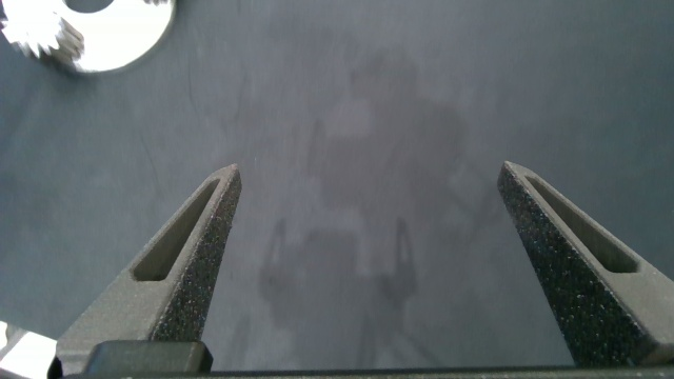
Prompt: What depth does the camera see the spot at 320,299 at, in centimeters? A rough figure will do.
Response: About 29 cm

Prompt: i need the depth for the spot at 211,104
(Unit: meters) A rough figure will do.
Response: About 0.30 m

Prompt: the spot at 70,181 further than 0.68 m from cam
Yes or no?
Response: No

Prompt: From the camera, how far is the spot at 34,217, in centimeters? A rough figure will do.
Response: About 28 cm

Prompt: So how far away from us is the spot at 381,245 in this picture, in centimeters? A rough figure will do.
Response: About 29 cm

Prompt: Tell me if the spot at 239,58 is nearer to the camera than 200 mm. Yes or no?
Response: No

